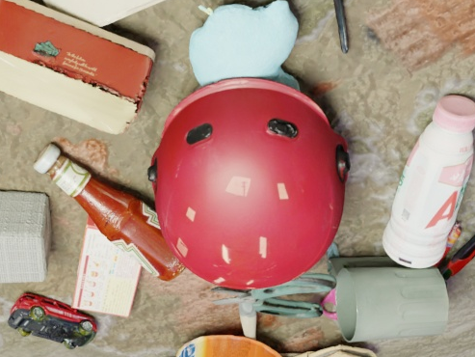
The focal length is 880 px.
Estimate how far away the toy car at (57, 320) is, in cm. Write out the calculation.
Edges: (11, 308), (96, 334)
True size ~ 11.7 cm
Size in pixels = sqrt((96 - 11)**2 + (334 - 308)**2) = 89 px
Distance = focal length * true size / size in pixels = 880 * 11.7 / 89 = 115.7 cm
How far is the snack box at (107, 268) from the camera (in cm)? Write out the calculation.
Edges: (91, 219), (73, 306)
True size ~ 11.0 cm
Size in pixels = sqrt((91 - 73)**2 + (306 - 219)**2) = 89 px
Distance = focal length * true size / size in pixels = 880 * 11.0 / 89 = 108.8 cm
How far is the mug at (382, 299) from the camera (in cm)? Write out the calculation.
Edges: (335, 299), (448, 299)
True size ~ 12.9 cm
Size in pixels = 448 - 335 = 113 px
Distance = focal length * true size / size in pixels = 880 * 12.9 / 113 = 100.5 cm
